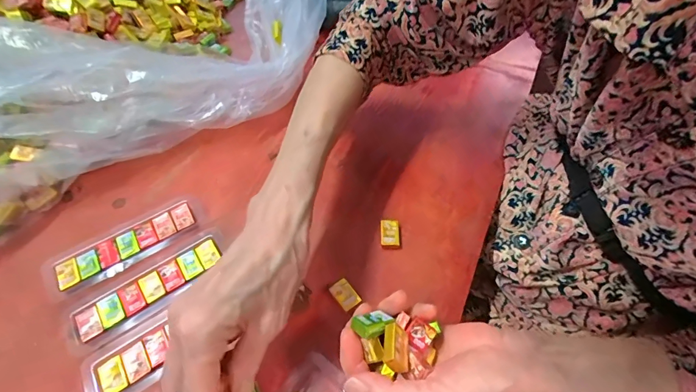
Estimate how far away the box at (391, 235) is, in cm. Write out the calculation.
Endpoints: (390, 219), (390, 248)
Actual size ~ 2.7 cm
Apparent size = 248 - 219 = 29 px
Focal length ~ 360 px
Depth = focal length * actual size / apparent size = 360 * 2.7 / 29 = 33.5 cm
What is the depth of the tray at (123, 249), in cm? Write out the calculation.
Endpoints: (46, 283), (203, 211)
Actual size ~ 15.8 cm
Apparent size = sqrt((203 - 46)**2 + (283 - 211)**2) = 173 px
Depth = focal length * actual size / apparent size = 360 * 15.8 / 173 = 32.9 cm
